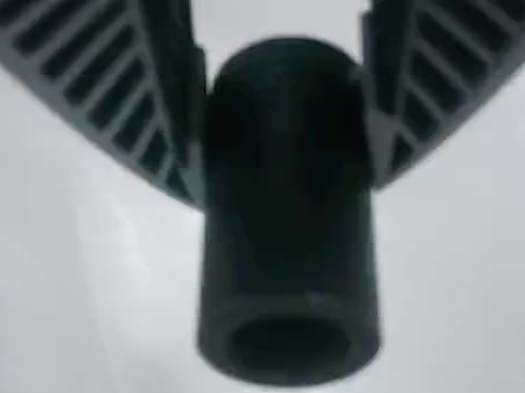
how wide the black sleeve is? Answer in cm. Leave out the unit. Answer: 3.7
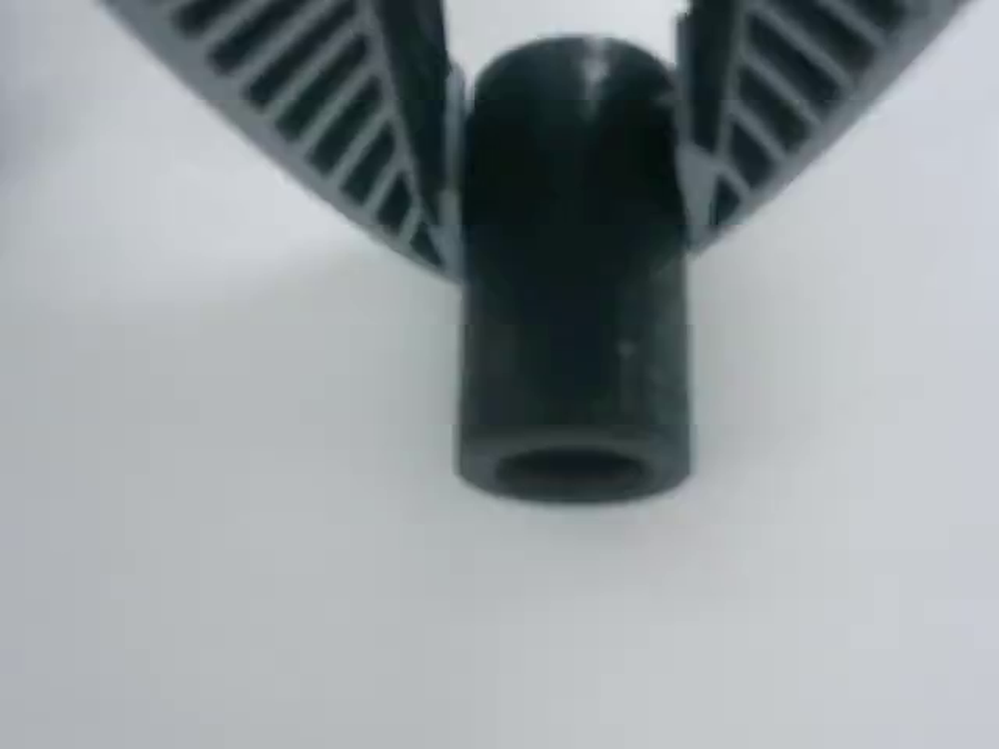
how wide the black cylindrical sleeve is? Answer in cm. Leave out the unit. Answer: 2.7
